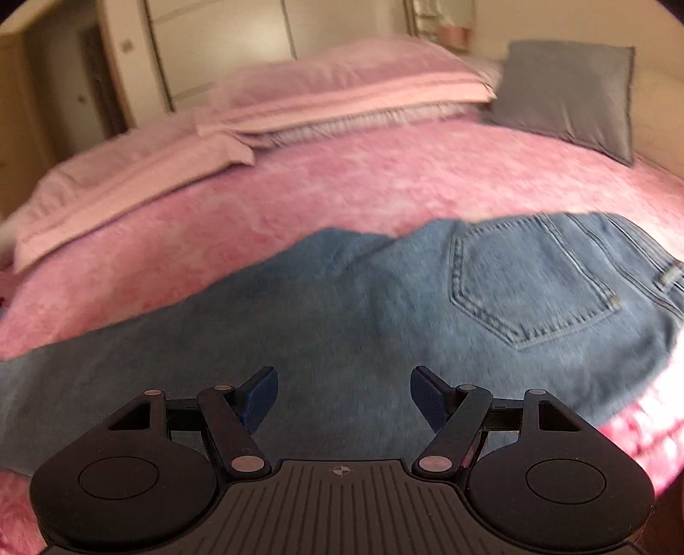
(1) Estimate the real-world distance between pixel (193, 110) and pixel (88, 147). I need it in mm.
Solution: 2987 mm
(2) What's the camera depth reading for pixel (316, 348) in mm?
Solution: 223 mm
(3) Which is the far one, pixel (193, 110) or pixel (162, 357)?
Solution: Pixel (193, 110)
(4) Please give distance of pixel (446, 162) from pixel (163, 353). I need it in mm.
Solution: 530 mm
